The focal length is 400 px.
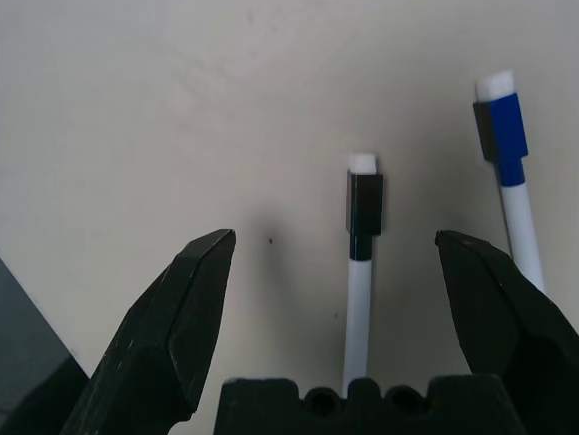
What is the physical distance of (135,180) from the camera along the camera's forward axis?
149 millimetres

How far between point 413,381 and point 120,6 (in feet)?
0.624

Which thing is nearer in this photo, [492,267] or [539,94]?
[492,267]

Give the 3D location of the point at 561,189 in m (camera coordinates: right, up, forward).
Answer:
(0.110, 0.011, 0.155)

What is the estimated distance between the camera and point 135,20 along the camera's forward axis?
0.136m

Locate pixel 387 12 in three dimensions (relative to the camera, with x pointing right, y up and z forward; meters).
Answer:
(0.035, 0.073, 0.138)

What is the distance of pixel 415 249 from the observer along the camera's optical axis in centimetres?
16.0

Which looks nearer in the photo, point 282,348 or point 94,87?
point 94,87

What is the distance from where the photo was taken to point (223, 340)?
6.57 inches

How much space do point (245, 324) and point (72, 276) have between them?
7.2 cm

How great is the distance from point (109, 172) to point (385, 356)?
0.137m

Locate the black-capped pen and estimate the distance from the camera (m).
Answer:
(358, 240), 0.154 m

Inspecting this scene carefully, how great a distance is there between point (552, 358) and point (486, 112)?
0.324 feet

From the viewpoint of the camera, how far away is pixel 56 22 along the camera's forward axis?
0.135 meters

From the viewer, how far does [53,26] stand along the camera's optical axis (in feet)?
0.444

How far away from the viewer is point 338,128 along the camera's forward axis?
0.147 metres

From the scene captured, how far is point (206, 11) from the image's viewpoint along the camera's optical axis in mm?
136

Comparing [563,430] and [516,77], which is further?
[516,77]
